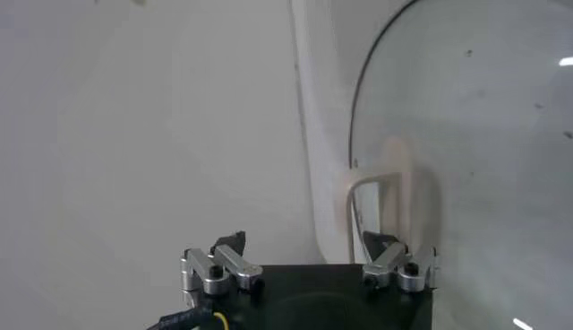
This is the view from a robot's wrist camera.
**Question:** Estimate depth: the cover seen at 466,152. [cm]
**Answer:** 16.6

**Question:** What's the depth of the surface at 250,160 in this frame? [cm]
**Answer:** 56.4

**Question:** need distance the surface at 140,250 to the cover seen at 466,152
[cm]
**Answer:** 58.4

**Question:** Which one's further back, the surface at 60,161 or the surface at 478,143?
**Answer:** surface at 60,161

**Question:** Would you say the surface at 249,187 sits under 100 cm away from the camera? Yes or no?
**Answer:** Yes.

**Question:** Find the distance between the surface at 478,143 and the surface at 346,65. [cm]
**Answer:** 19.6

